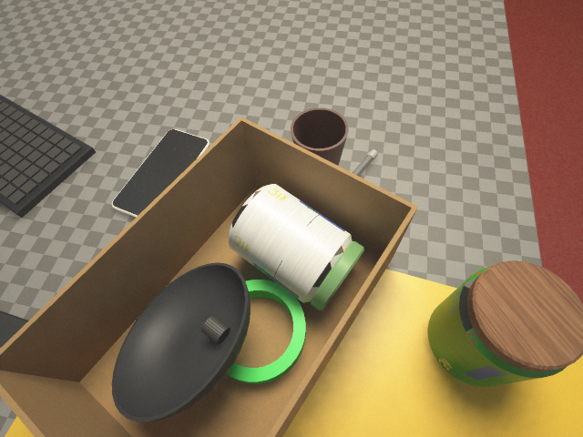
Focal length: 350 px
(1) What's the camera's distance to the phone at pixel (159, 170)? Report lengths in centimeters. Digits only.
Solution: 47.9
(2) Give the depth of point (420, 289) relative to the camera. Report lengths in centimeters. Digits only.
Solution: 38.8
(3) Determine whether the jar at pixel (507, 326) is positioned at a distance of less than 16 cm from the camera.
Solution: no
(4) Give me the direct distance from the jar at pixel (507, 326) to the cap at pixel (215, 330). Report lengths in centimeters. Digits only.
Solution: 23.1
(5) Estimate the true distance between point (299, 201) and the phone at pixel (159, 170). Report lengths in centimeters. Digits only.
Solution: 23.0
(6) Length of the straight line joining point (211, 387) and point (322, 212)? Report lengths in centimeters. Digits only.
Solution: 22.2
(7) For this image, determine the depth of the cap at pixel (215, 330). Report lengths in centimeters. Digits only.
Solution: 30.8
